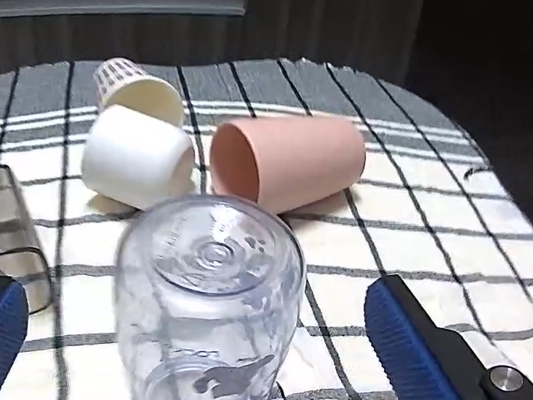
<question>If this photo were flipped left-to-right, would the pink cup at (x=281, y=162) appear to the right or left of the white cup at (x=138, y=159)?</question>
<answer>Left.</answer>
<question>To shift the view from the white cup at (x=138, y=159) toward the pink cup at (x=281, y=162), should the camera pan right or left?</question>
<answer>Right.</answer>
